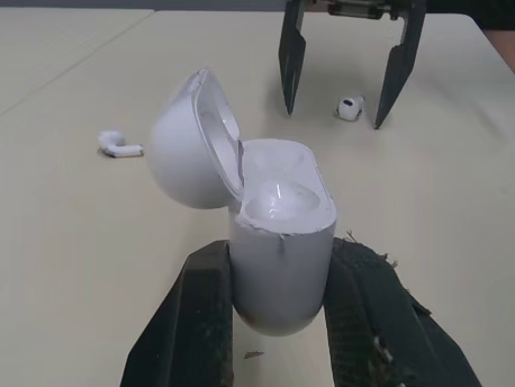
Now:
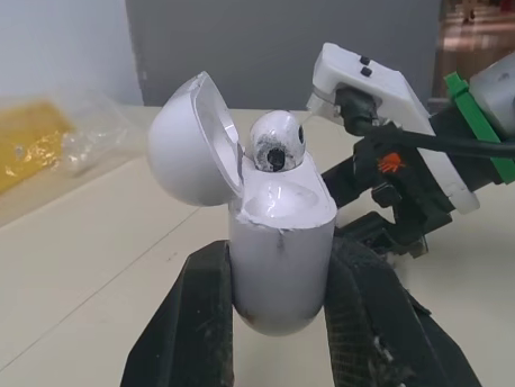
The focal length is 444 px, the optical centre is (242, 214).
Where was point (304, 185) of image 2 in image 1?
moved
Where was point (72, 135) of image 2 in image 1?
out of view
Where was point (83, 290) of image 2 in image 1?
out of view
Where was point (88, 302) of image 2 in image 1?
out of view
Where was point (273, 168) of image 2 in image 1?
moved
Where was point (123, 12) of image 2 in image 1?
out of view
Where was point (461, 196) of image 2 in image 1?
moved
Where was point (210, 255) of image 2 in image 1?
on the gripper
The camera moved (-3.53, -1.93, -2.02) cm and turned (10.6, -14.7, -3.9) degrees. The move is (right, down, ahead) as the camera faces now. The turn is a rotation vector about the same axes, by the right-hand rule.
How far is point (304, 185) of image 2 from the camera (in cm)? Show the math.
In image 1: it moved, so can't triangulate
Depth ≈ 8.5 cm
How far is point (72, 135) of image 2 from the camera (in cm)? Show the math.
In image 1: out of view, so can't triangulate
Depth ≈ 54.6 cm
